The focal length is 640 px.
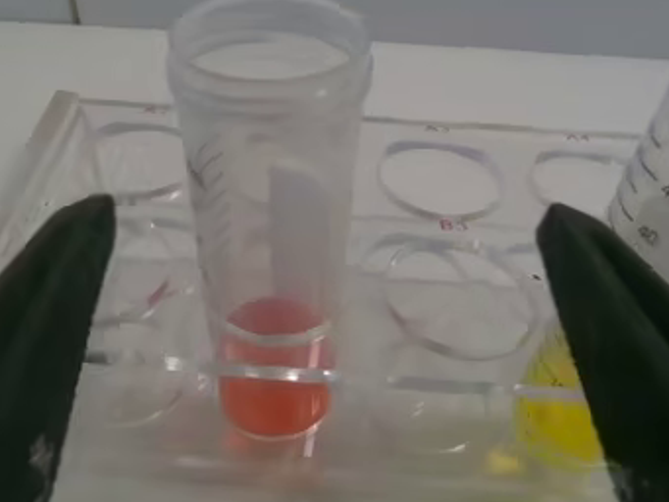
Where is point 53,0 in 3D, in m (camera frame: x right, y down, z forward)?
(-0.146, -0.130, 0.318)

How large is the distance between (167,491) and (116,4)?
257mm

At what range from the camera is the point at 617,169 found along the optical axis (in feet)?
0.950

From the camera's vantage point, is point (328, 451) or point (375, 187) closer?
point (328, 451)

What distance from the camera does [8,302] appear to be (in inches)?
3.44

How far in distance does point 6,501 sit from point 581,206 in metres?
0.244

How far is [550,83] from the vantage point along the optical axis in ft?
1.095

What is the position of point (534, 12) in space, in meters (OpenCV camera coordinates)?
(0.100, -0.120, 0.331)

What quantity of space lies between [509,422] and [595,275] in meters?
0.087

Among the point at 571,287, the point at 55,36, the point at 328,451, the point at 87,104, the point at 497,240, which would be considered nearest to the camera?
the point at 571,287

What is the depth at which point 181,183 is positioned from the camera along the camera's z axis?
250mm

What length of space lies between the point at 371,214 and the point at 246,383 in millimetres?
120

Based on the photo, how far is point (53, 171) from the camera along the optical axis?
0.246 metres

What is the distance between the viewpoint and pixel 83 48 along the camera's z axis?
312 mm

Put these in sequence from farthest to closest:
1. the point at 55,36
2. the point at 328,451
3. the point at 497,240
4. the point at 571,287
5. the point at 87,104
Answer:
the point at 55,36 → the point at 87,104 → the point at 497,240 → the point at 328,451 → the point at 571,287

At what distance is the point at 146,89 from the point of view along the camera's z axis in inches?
11.52

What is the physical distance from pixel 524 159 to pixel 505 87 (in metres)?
0.057

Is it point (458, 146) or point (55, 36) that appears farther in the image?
point (55, 36)

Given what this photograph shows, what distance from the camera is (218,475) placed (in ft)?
0.548

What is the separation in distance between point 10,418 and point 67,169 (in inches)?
7.57

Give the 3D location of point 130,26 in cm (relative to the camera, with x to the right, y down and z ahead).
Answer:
(-10.8, -11.9, 32.8)

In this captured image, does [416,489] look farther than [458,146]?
No

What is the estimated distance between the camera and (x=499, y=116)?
308mm
